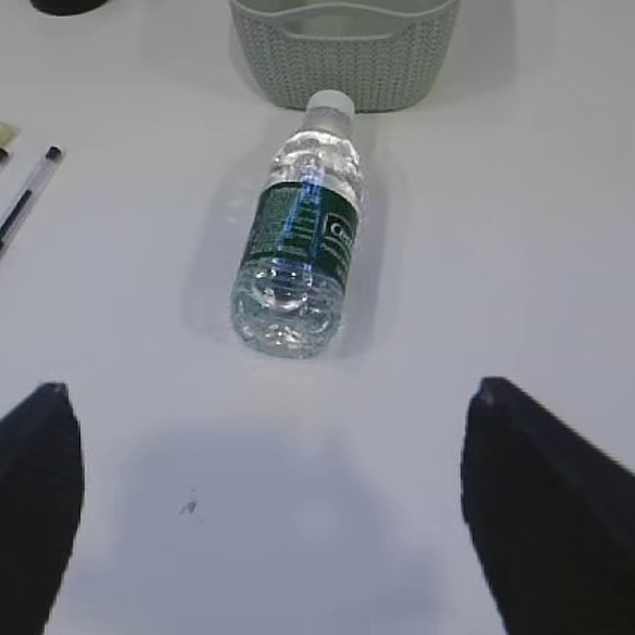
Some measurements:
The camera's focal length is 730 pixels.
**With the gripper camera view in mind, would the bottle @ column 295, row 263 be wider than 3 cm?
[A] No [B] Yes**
[B] Yes

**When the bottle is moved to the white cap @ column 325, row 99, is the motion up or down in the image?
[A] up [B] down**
[A] up

